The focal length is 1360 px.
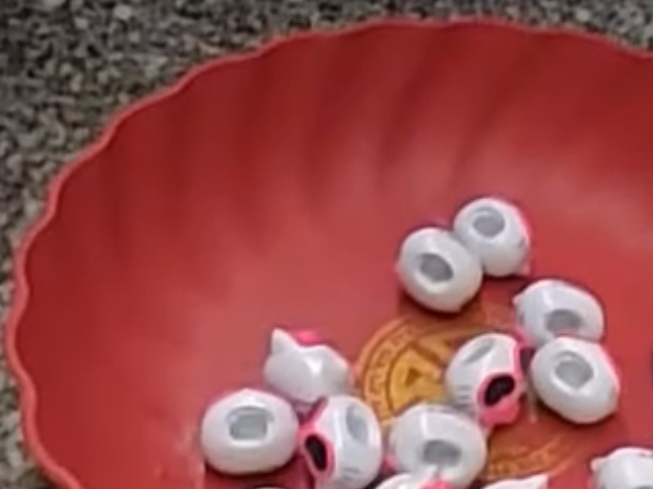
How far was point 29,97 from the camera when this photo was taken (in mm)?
496

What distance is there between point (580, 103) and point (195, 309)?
0.14 metres

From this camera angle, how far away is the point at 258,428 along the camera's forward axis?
35.3cm

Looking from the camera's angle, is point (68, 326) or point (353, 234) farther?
point (353, 234)

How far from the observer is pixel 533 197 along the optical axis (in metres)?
0.45

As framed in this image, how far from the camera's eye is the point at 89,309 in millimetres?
378

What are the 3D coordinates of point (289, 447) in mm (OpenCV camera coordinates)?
(-10, 53, 355)

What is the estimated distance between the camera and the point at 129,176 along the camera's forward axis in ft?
1.31

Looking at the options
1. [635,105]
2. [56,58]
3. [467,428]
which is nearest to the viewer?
[467,428]

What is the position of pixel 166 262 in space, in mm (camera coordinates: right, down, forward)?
(-47, 6, 407)

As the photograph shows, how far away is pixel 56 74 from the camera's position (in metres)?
0.51

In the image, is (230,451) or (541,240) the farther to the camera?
(541,240)

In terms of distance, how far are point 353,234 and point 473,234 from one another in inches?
1.92

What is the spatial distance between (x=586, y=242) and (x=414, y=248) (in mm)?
71

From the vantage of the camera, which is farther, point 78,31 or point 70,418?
point 78,31

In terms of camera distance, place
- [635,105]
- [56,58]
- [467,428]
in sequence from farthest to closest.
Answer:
[56,58] → [635,105] → [467,428]

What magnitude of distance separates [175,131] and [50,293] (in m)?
0.07

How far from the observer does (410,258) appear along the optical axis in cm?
40.5

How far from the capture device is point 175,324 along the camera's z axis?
0.40m

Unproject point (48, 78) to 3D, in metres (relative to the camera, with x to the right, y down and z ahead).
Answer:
(-0.101, -0.060, 0.505)

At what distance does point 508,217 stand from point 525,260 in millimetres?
15

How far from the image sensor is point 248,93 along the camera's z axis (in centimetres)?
43.0

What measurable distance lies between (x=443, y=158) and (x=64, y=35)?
0.16 meters
